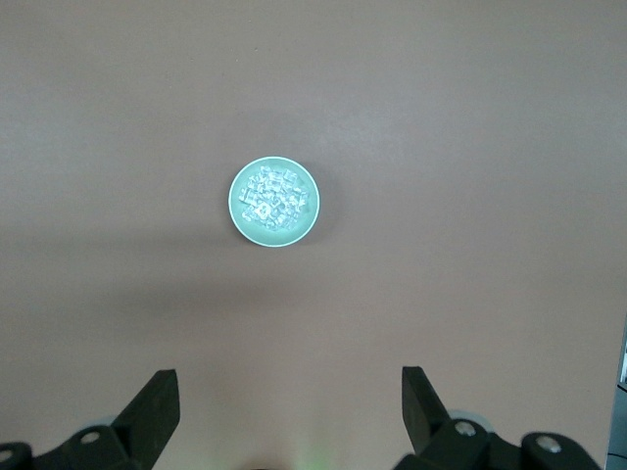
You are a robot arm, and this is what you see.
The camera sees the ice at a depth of 58.6 cm.
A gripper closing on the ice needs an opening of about 9.6 cm.
